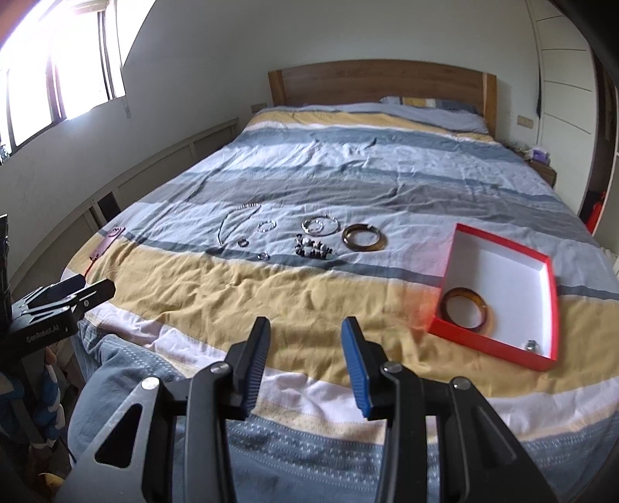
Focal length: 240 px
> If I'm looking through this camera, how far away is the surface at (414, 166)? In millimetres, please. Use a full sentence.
The surface at (414, 166) appears at a camera distance of 675 mm.
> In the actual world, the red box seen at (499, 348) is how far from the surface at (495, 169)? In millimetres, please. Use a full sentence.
The distance of the red box seen at (499, 348) from the surface at (495, 169) is about 808 mm.
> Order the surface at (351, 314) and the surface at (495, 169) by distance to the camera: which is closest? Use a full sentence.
Weighing the surface at (351, 314) against the surface at (495, 169) for camera distance, the nearer is the surface at (351, 314).
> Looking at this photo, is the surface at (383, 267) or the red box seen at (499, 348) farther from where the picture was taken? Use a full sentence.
Checking the surface at (383, 267) against the red box seen at (499, 348), the farther from the camera turns out to be the surface at (383, 267).
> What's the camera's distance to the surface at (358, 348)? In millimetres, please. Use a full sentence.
The camera is separated from the surface at (358, 348) by 89 mm.
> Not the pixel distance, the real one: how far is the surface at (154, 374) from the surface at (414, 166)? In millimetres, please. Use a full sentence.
The surface at (414, 166) lies at a distance from the surface at (154, 374) of about 834 mm.
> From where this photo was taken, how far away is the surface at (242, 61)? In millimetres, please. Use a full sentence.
The z-distance from the camera to the surface at (242, 61) is 1533 mm.
